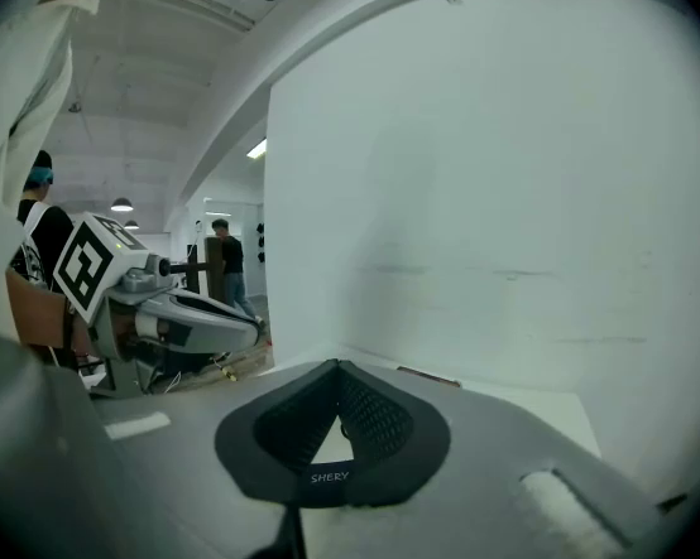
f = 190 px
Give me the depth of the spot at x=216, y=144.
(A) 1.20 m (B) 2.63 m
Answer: (A)
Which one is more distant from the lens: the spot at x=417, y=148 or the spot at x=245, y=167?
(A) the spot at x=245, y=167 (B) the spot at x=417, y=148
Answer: (A)
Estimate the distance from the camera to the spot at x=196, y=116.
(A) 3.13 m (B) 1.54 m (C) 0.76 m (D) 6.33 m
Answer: (B)
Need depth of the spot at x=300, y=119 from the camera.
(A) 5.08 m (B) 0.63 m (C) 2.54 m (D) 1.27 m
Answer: (B)
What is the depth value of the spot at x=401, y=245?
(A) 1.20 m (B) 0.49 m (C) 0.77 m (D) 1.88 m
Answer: (B)
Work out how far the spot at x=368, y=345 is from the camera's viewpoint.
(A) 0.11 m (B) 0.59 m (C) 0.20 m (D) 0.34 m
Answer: (B)
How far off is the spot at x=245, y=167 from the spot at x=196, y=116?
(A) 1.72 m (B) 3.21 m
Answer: (A)
